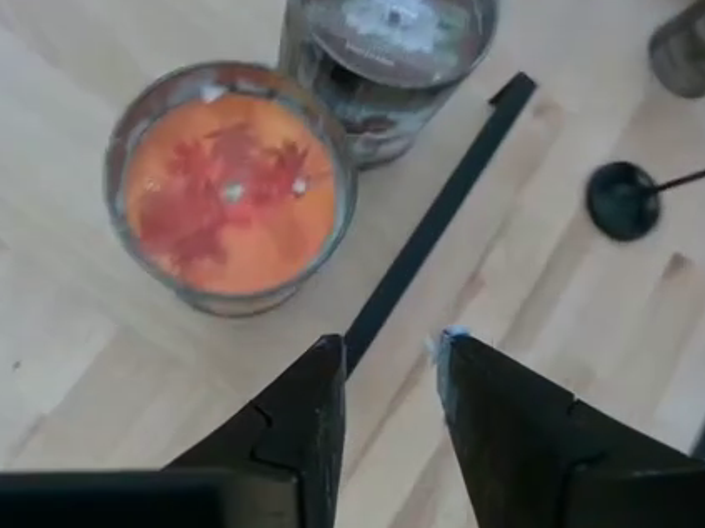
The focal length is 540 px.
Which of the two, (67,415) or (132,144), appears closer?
(132,144)

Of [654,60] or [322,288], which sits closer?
[322,288]

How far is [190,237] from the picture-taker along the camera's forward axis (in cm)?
17.5

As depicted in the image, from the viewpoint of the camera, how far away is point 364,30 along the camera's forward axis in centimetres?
19.6

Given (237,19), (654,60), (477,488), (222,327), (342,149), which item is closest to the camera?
(477,488)

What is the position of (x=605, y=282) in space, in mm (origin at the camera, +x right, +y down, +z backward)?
(209, 15, -451)

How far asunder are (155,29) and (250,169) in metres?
0.121

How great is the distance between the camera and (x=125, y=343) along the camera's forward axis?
0.365 metres

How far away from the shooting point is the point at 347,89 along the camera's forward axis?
7.37 inches

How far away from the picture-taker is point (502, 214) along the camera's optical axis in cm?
44.0

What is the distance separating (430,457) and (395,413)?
4.1 centimetres

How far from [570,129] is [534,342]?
7.36 inches

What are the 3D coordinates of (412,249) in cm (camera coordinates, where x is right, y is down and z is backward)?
(2.5, -0.6, -22.8)

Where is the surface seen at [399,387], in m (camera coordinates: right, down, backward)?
(0.034, 0.091, -0.401)

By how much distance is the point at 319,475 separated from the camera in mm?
71

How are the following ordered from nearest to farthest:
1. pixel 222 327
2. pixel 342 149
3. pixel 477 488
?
pixel 477 488 < pixel 342 149 < pixel 222 327

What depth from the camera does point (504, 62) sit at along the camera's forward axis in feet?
1.515

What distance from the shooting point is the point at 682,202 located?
0.479 meters

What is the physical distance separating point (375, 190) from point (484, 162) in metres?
0.053

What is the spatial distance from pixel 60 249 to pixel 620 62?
483 mm

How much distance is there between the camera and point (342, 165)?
0.186 m

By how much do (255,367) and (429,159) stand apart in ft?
0.434

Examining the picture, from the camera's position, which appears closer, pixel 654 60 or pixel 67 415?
pixel 67 415
